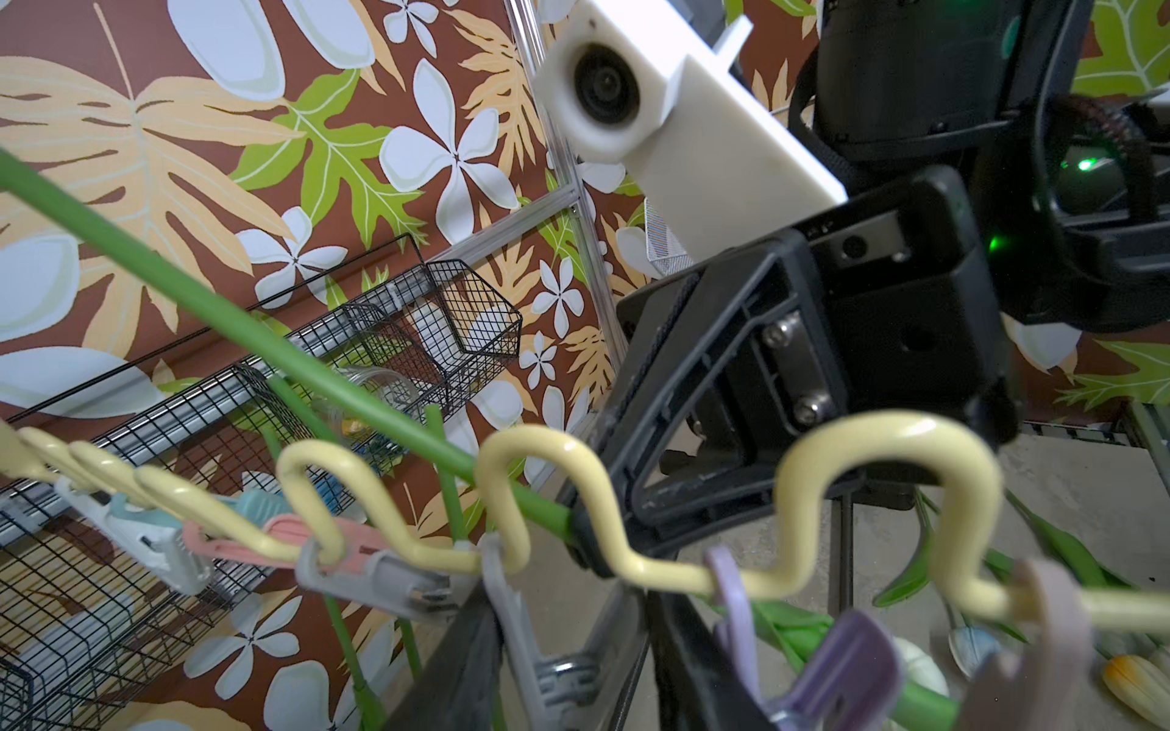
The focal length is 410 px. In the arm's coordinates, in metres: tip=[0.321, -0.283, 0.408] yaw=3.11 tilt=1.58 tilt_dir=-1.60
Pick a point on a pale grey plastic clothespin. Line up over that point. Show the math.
Pale grey plastic clothespin: at (570, 686)
Going straight down, the gripper lands at: (581, 591)
Gap right in the picture ≈ -0.003 m
Gap up in the picture ≈ -0.016 m
Picture right, in the arm's axes = (cos(yaw), sin(yaw)) = (cos(3.11), sin(3.11)) = (-1.000, 0.032)
Picture up, in the arm's axes = (-sin(yaw), cos(yaw)) = (-0.032, -1.000)
Move = gap right × picture right + gap up × picture up = -0.003 × (-1.000, 0.032) + (-0.016) × (-0.032, -1.000) = (0.004, 0.016) m
Target = tip + move = (0.321, -0.283) + (0.004, 0.016) = (0.325, -0.267) m
Length of the move = √(0.004² + 0.016²) = 0.016 m
Lined up before moving (within 0.02 m)? 0.016 < 0.02, so yes
